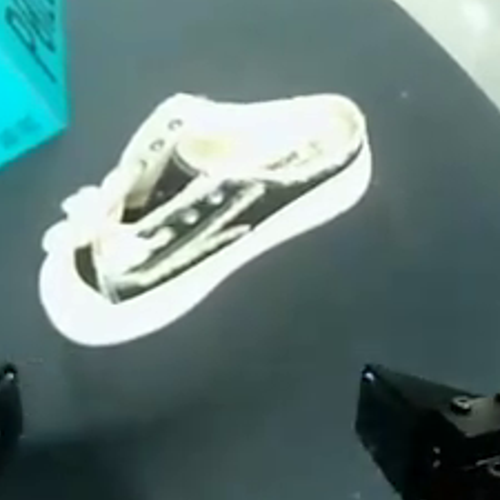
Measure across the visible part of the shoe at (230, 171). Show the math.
Physical size ≈ 25.6 cm
Opposite edges: (41, 293), (344, 99)
Size in the image = sqrt((344 - 41)^2 + (293 - 99)^2) = 360 px
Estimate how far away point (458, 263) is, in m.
0.27
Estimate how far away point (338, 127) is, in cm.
31.6
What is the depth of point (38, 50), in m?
0.49
